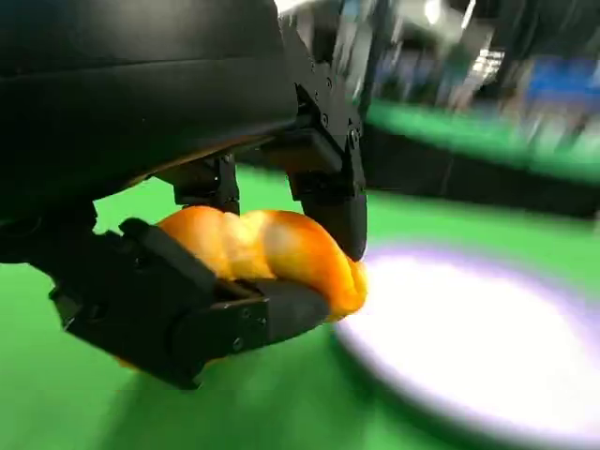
Query: Which object, point (x=373, y=117) or point (x=457, y=378), has more distance to the camera?
Result: That's point (x=373, y=117).
Query: Please compute the straight-line distance between point (x=145, y=407) and point (x=457, y=378). Roughly is fine.
Result: The distance is about 16 centimetres.
Query: Where along the depth axis is point (x=145, y=407), counting from the camera? Roughly is fine.
Result: Roughly 16 centimetres.
Query: What's the distance from my viewpoint to point (x=565, y=254)? Roughly is fine.
Result: 44 centimetres.
Query: Find the distance between point (x=72, y=362) and the camera. Roughly is fine.
Result: 18 centimetres from the camera.
Query: What distance separates point (x=237, y=404) from the camera? Roughly is fine.
Result: It's roughly 17 centimetres from the lens.
